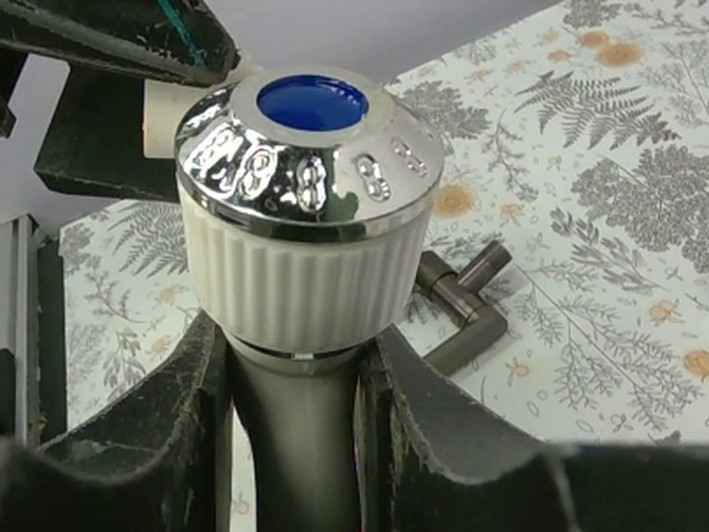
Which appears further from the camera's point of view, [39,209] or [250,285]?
[39,209]

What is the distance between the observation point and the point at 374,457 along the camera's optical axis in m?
0.101

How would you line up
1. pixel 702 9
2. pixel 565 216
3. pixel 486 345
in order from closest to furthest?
pixel 486 345, pixel 565 216, pixel 702 9

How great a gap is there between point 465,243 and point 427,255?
0.164 ft

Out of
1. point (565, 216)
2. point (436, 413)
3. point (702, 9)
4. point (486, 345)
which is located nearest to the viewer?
point (436, 413)

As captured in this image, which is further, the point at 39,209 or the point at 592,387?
the point at 39,209

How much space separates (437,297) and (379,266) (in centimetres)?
40.9

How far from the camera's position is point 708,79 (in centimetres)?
60.8

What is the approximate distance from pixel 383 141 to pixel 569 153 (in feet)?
1.752

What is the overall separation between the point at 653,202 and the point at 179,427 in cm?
51.5

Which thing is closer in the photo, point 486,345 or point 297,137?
point 297,137

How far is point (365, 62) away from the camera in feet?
2.614

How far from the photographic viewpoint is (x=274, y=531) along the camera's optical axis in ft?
0.394

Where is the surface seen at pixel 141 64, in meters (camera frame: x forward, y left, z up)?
(0.163, 0.052, 0.049)

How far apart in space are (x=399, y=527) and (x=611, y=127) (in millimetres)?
583

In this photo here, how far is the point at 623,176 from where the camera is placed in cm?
55.6

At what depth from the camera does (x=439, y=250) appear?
0.554m

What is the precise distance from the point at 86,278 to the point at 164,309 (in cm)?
11.4

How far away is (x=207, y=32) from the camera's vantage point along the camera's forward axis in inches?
6.57

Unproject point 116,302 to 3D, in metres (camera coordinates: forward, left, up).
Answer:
(0.612, 0.216, -0.033)

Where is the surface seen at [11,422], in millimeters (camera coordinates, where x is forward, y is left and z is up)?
(536, 275, -125)

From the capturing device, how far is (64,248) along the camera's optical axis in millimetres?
694

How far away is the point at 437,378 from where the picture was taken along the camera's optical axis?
0.335 feet
